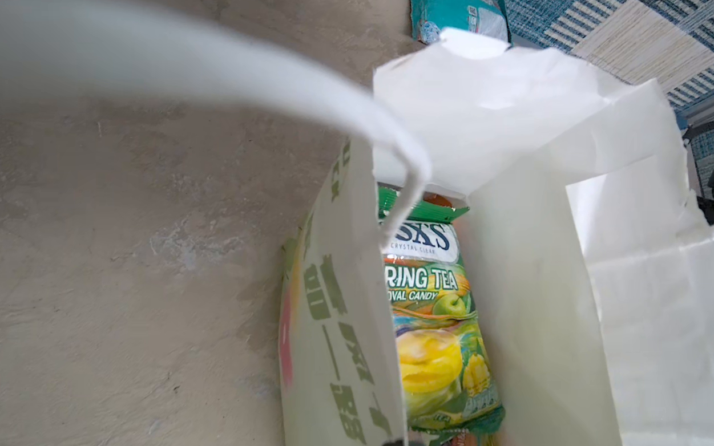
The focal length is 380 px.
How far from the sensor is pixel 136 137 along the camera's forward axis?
337 mm

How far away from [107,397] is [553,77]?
0.330 m

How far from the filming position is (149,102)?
34.8cm

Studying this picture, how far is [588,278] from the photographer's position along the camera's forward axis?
0.192m

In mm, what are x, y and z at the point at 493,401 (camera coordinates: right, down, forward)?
(94, 114, 245)

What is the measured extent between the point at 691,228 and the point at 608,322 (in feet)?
0.190

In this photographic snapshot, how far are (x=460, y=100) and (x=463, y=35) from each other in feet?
0.117

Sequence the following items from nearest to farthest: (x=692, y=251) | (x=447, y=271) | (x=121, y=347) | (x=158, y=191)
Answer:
1. (x=692, y=251)
2. (x=447, y=271)
3. (x=121, y=347)
4. (x=158, y=191)

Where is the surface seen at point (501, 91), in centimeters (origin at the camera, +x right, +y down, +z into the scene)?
(6.6, -5.5, 16.8)

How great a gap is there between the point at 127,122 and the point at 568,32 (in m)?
0.612

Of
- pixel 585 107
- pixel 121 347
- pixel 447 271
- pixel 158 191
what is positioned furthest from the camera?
pixel 158 191

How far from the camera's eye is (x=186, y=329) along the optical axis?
308 millimetres

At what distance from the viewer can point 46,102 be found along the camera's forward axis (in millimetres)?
323

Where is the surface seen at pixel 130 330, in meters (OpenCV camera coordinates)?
(-0.160, 0.074, 0.296)

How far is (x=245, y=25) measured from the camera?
402 millimetres

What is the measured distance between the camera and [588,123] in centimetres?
18.6

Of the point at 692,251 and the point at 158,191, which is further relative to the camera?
the point at 158,191

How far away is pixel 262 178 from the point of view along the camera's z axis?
36.2 cm

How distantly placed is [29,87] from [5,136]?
0.040 meters

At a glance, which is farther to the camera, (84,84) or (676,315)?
(84,84)

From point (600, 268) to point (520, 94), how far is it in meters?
0.095

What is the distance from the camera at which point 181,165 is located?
0.342 meters

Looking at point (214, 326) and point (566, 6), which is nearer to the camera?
point (214, 326)
